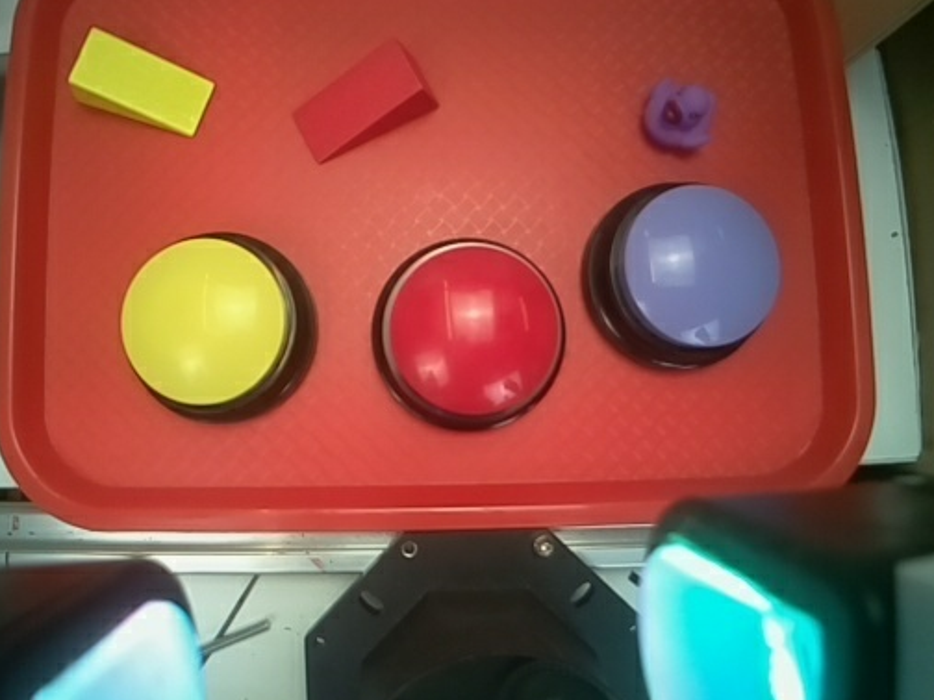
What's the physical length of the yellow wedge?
Roughly 61 mm.
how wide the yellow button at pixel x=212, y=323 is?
Somewhere near 73 mm.
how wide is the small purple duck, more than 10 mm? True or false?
true
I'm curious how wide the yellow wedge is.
Best guess: 32 mm.
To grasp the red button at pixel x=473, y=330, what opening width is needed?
Best guess: 82 mm.
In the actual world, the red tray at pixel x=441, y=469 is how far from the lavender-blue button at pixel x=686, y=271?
Just about 141 mm.
